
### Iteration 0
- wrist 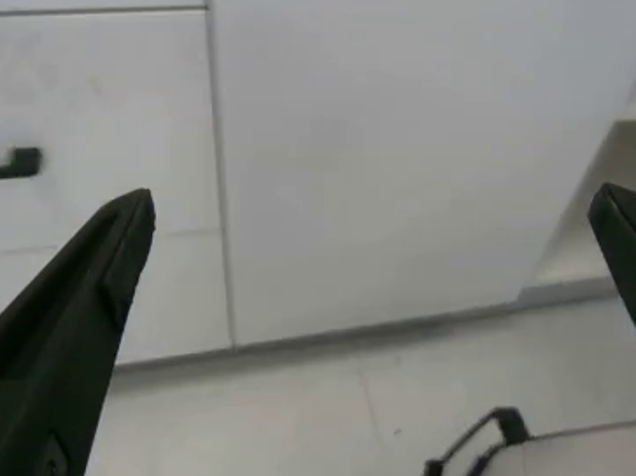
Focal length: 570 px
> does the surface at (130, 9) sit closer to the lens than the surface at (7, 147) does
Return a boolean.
True

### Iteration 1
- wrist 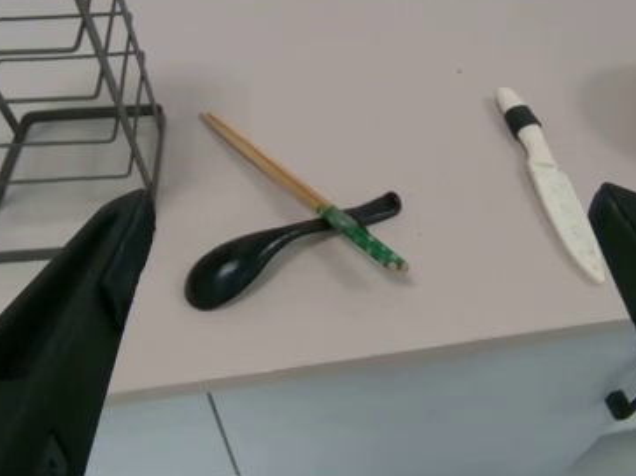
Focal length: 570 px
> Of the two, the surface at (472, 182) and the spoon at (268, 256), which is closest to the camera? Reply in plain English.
Of the two, the surface at (472, 182) and the spoon at (268, 256), the one nearest the camera is the spoon at (268, 256).
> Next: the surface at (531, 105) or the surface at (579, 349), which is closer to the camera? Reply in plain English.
Of the surface at (579, 349) and the surface at (531, 105), the one nearer the lens is the surface at (579, 349).
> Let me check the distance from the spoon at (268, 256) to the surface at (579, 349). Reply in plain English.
Between the spoon at (268, 256) and the surface at (579, 349), the distance is 238 mm.
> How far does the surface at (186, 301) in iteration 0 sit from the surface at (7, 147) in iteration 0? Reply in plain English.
The surface at (186, 301) in iteration 0 lies at a distance from the surface at (7, 147) in iteration 0 of about 245 mm.
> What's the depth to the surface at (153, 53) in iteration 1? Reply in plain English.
The estimated depth of the surface at (153, 53) in iteration 1 from the camera is 572 mm.

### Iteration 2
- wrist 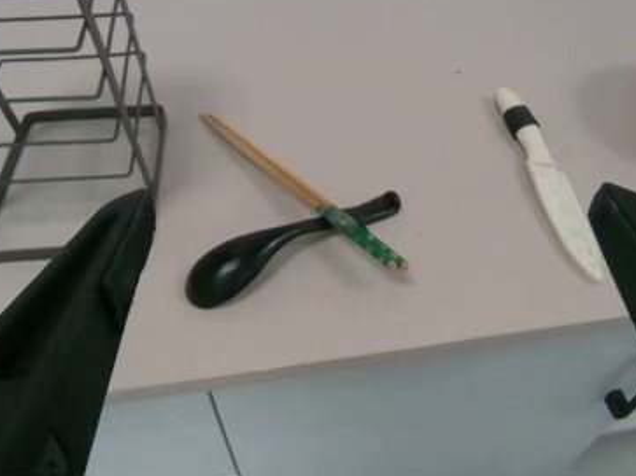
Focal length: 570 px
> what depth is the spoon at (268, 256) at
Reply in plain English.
The depth of the spoon at (268, 256) is 372 mm.
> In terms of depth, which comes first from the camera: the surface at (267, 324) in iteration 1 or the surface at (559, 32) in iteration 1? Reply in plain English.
Checking the surface at (267, 324) in iteration 1 against the surface at (559, 32) in iteration 1, the one with less depth is the surface at (267, 324) in iteration 1.
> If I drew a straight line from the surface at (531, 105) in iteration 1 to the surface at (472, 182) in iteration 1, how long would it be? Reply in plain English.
The surface at (472, 182) in iteration 1 lies at a distance from the surface at (531, 105) in iteration 1 of about 123 mm.
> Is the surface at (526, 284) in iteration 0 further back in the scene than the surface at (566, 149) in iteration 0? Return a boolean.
True
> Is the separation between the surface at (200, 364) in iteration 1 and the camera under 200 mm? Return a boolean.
False
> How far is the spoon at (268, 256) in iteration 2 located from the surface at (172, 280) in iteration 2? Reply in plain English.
The distance separating the spoon at (268, 256) in iteration 2 and the surface at (172, 280) in iteration 2 is roughly 69 mm.
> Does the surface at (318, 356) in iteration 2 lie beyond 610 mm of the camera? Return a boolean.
False
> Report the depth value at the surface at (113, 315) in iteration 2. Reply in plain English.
The depth of the surface at (113, 315) in iteration 2 is 104 mm.
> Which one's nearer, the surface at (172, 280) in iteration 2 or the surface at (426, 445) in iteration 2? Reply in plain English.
Between the surface at (426, 445) in iteration 2 and the surface at (172, 280) in iteration 2, the nearer to the camera turns out to be the surface at (172, 280) in iteration 2.
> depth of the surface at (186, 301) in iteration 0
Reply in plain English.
The camera depth at the surface at (186, 301) in iteration 0 is 622 mm.
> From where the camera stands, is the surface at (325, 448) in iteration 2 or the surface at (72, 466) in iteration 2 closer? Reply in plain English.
Of the two, the surface at (325, 448) in iteration 2 and the surface at (72, 466) in iteration 2, the one nearest the camera is the surface at (72, 466) in iteration 2.
